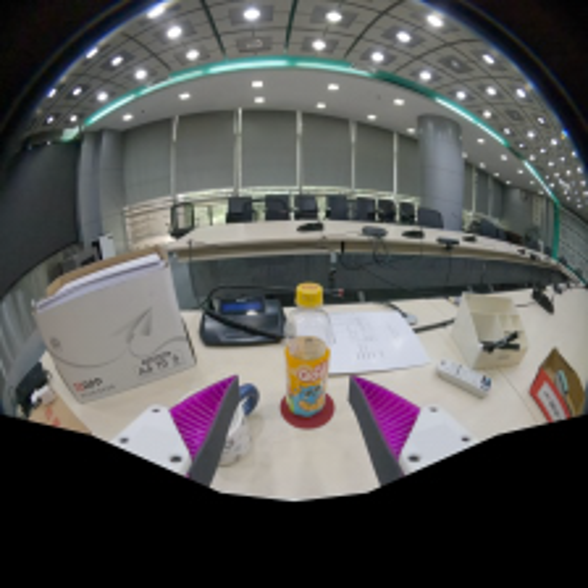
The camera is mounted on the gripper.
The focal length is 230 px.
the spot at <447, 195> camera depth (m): 3.32
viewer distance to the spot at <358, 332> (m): 0.52
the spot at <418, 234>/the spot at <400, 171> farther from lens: spot at <400, 171>
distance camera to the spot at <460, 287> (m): 2.28
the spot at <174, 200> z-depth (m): 4.10
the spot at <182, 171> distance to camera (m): 3.89
